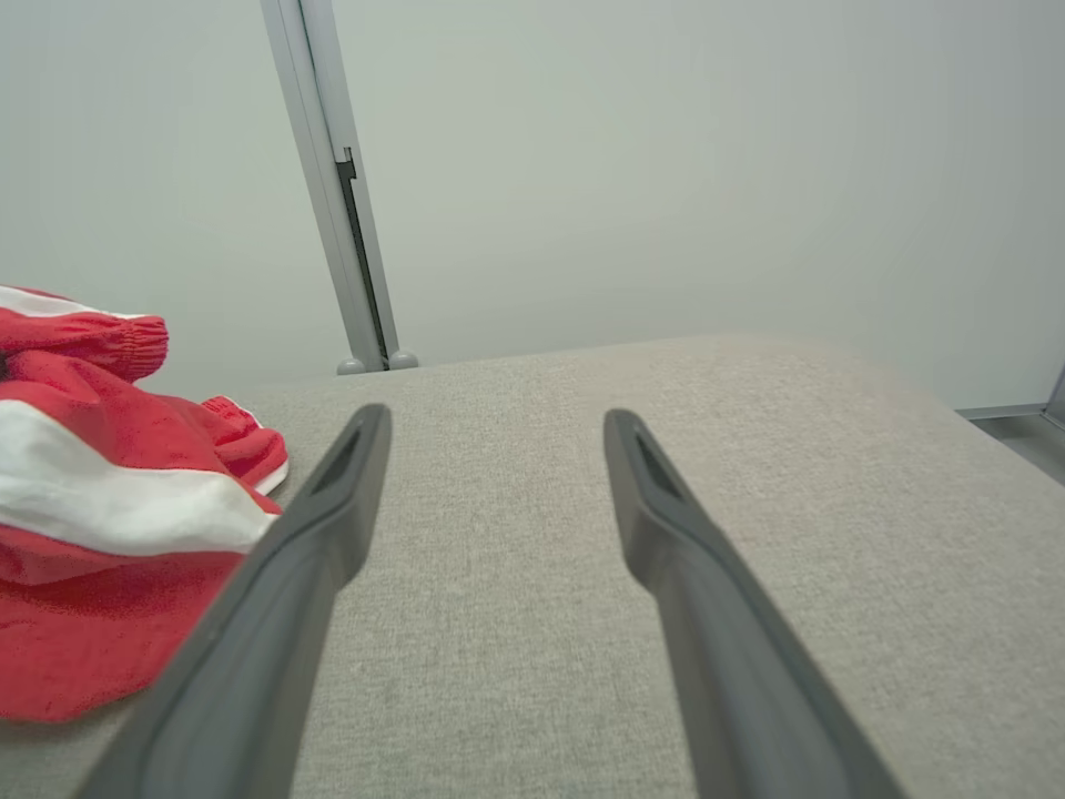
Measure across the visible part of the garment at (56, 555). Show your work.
True size: about 14.8 cm
Edges: (35, 291), (70, 718)
Apparent size = sqrt((70 - 35)^2 + (718 - 291)^2) = 428 px
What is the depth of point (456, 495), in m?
0.28
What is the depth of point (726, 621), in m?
0.07
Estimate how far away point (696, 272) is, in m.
0.67
